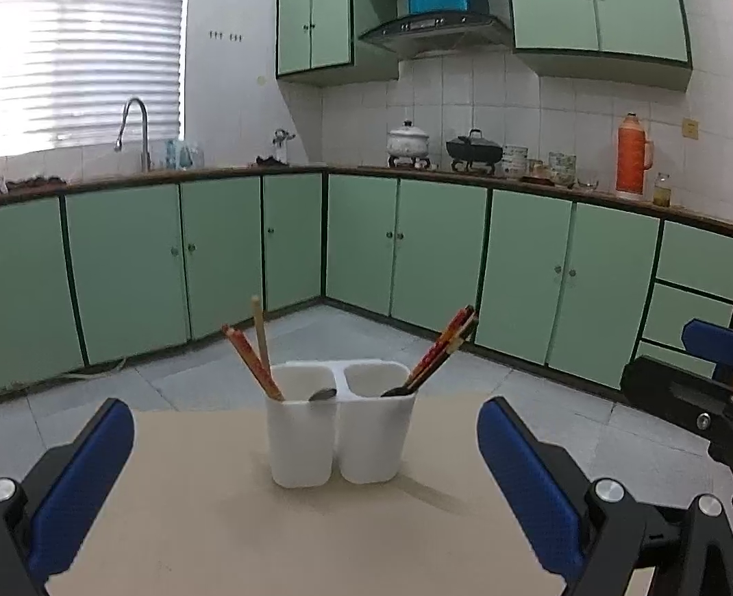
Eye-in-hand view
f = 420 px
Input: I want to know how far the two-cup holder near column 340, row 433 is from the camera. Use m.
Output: Estimated at 0.4 metres.
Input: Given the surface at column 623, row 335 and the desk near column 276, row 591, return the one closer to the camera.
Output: Going with the desk near column 276, row 591.
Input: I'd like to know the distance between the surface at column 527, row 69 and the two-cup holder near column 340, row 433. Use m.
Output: Close to 2.2 metres.
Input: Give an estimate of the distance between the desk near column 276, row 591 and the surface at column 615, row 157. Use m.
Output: I'd say 2.1 metres.
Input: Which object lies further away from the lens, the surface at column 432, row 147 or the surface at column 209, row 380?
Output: Farther: the surface at column 432, row 147
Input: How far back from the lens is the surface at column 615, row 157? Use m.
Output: 1.7 metres.
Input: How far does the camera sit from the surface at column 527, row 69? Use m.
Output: Approximately 1.9 metres.
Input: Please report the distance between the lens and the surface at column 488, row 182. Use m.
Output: It's about 1.6 metres away.
